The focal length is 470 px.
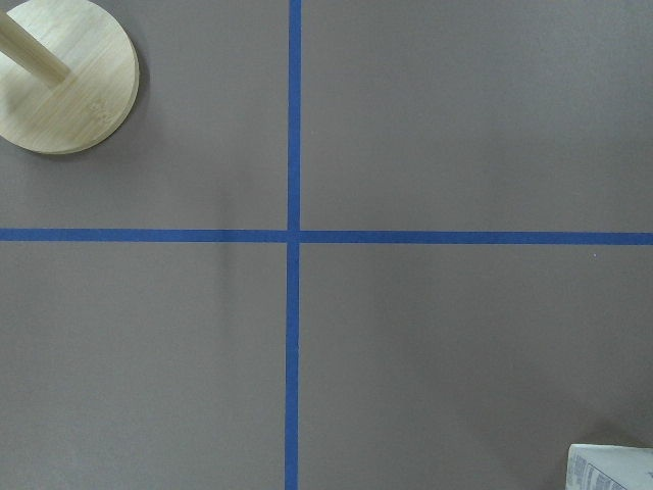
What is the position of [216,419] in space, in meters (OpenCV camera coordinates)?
(-0.087, 0.135, 0.373)

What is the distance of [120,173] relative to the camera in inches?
15.10

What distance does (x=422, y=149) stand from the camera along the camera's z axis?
1.271ft

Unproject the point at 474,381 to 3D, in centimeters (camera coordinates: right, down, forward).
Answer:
(11.8, 10.6, 37.7)

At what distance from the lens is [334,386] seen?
37.6 centimetres

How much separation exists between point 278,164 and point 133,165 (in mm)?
117

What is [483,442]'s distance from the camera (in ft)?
1.230

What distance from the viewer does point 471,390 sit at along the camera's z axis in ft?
1.237

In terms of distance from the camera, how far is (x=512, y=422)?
376mm

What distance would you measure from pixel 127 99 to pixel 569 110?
358 millimetres

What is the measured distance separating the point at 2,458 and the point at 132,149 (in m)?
0.264

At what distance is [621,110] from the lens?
0.392m

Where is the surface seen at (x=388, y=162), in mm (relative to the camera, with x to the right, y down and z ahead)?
(50, -69, 387)

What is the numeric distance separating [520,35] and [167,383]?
0.404 meters

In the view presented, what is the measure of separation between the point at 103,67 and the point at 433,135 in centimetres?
26.9

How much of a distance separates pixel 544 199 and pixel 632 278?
9.5cm

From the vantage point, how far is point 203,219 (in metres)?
0.382

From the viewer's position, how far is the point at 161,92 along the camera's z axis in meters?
0.388
